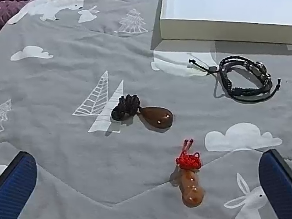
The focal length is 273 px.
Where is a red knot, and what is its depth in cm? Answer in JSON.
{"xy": [189, 182], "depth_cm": 22.8}
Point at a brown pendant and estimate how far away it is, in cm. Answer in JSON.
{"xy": [146, 115], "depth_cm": 29.4}
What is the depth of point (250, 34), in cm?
38.4
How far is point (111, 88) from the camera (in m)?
0.337
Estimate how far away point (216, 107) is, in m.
0.301
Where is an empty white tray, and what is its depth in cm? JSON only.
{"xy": [251, 31], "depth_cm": 37.9}
